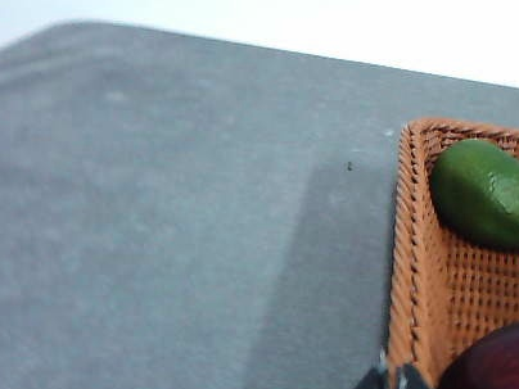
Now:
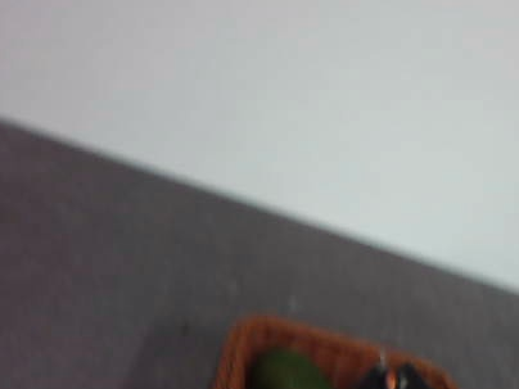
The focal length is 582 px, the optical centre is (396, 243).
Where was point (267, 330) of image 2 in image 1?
[442, 132]
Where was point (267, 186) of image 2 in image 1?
[402, 43]
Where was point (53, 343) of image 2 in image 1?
[220, 181]
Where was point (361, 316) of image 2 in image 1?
out of view
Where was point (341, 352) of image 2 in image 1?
out of view
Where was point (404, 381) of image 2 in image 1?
on the gripper
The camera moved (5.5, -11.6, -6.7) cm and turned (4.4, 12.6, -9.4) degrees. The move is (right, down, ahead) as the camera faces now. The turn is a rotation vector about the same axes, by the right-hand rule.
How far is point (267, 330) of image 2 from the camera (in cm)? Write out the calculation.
Same point in image 1: (442, 132)
Lens distortion: small
Without the rotation = (442, 132) rotated by (-4.4, -12.6, 9.4) degrees = (328, 176)
Shift in y = 176 - 330 = -154 px
Pixels from centre = 176 - 243 = -67 px
Depth = (focal length * move down - pixels from centre * move ahead) / shift = (582 * (-11.6) - (-67) * (-6.7)) / (-154) = (-6751.2 - 448.9) / (-154) = -7200.1 / (-154) = 46.8 cm
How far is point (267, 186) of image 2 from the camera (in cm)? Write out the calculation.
Same point in image 1: (402, 43)
Lens distortion: small
Without the rotation = (402, 43) rotated by (-4.4, -12.6, 9.4) degrees = (303, 82)
Shift in y = 82 - 186 = -104 px
Pixels from centre = 82 - 243 = -161 px
Depth = (focal length * move down - pixels from centre * move ahead) / shift = (582 * (-11.6) - (-161) * (-6.7)) / (-104) = (-6751.2 - 1078.7) / (-104) = -7829.9 / (-104) = 75.3 cm
